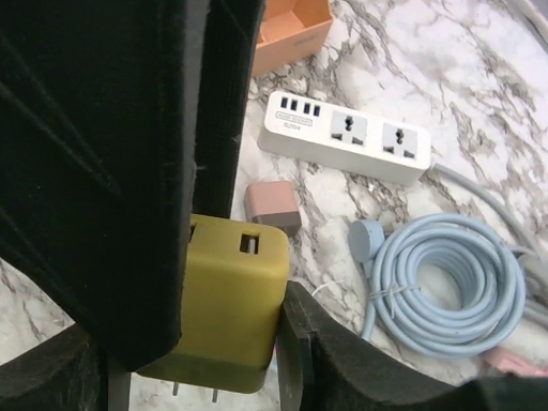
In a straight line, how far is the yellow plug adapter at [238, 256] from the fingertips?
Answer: 1.4 inches
